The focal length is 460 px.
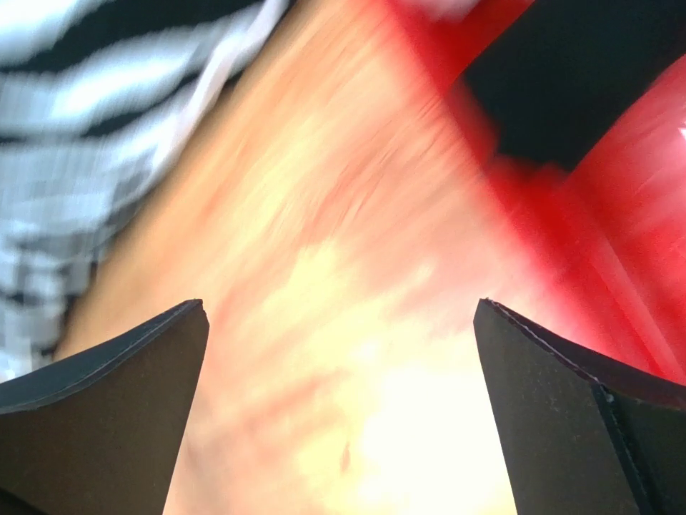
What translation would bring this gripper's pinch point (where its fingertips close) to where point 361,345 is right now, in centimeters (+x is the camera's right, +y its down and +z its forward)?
(1.6, 4.9, 19.8)

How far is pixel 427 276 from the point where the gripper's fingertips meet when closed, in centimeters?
17.1

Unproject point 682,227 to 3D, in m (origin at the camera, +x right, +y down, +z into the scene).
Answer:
(0.173, -0.015, 0.233)

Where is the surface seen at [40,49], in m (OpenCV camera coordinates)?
(-0.159, -0.109, 0.238)

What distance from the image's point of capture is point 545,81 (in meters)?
0.252

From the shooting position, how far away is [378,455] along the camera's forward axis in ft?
1.177

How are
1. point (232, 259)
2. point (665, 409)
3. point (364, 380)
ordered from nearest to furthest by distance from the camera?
1. point (665, 409)
2. point (364, 380)
3. point (232, 259)

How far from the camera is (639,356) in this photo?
0.832ft

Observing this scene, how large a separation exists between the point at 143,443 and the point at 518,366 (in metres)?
0.089

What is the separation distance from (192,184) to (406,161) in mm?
203

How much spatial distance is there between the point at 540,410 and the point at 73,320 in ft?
1.919

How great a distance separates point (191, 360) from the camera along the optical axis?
136mm

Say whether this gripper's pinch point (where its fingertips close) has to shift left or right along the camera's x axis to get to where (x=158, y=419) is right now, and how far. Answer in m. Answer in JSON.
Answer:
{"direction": "left", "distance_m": 0.043}

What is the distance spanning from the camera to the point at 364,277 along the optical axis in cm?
33.5

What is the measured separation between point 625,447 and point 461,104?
0.243m

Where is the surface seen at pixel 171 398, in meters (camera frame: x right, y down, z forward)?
(-0.045, 0.037, 0.119)

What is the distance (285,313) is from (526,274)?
191 millimetres

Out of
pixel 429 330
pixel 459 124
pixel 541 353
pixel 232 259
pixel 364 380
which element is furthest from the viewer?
pixel 232 259

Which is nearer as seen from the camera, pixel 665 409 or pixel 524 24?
pixel 665 409

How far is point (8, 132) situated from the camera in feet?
0.896

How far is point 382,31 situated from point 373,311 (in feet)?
0.621

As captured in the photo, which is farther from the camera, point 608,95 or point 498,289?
point 498,289

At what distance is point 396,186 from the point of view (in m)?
0.309

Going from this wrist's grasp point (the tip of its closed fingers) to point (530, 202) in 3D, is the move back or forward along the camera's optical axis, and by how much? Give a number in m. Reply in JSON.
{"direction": "forward", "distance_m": 0.118}

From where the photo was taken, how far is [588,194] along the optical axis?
9.92 inches

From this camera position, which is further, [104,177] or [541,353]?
[104,177]

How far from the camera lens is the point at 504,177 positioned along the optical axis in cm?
27.3
